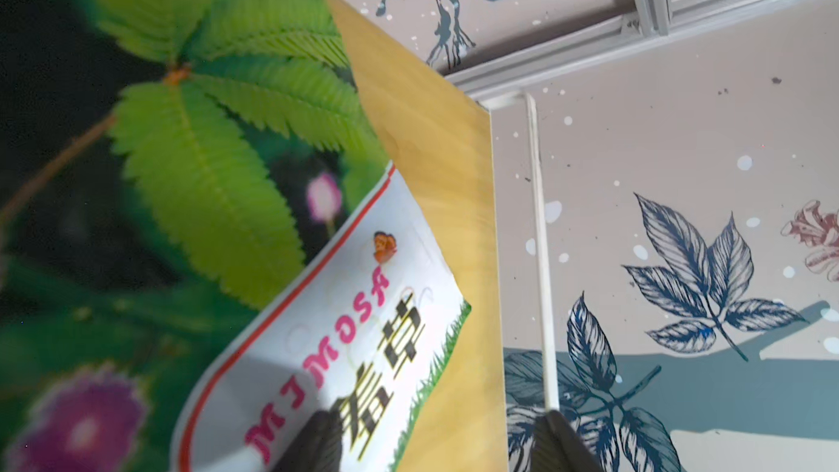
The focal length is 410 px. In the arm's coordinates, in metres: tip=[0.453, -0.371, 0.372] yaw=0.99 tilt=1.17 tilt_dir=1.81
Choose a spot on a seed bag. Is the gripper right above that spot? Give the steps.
Seed bag: pixel (126, 141)
Spot straight below the gripper: (367, 415)
Gap right in the image ~ -0.062 m
Gap up in the image ~ 0.050 m
Image right, in the arm's axes = (cos(yaw), sin(yaw)) = (cos(0.99), sin(0.99)) = (0.549, 0.836)
Image up, in the arm's axes = (-sin(yaw), cos(yaw)) = (-0.836, 0.549)
Move = gap right * image right + gap up * image up = -0.062 * (0.549, 0.836) + 0.050 * (-0.836, 0.549) = (-0.076, -0.024) m
Goal = tip + move = (0.453, -0.371) + (-0.076, -0.024) = (0.377, -0.395) m
Distance to move = sqrt((-0.076)**2 + (-0.024)**2) = 0.080 m
Lined up (within 0.02 m)? 0.080 >= 0.02, so no
